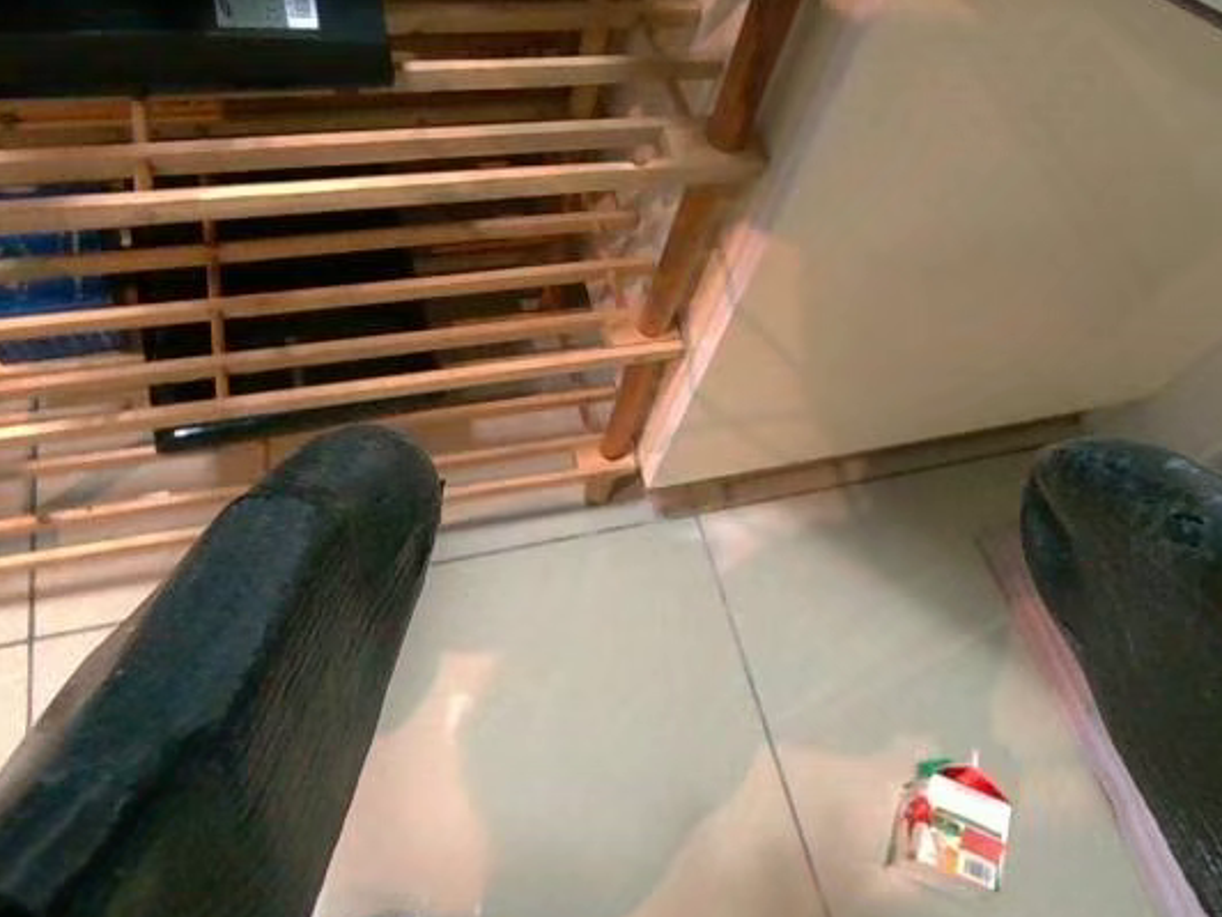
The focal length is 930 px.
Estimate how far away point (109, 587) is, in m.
0.727
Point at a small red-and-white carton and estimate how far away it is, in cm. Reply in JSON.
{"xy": [952, 823], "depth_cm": 77.7}
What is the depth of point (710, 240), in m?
0.561
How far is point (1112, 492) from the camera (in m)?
0.085
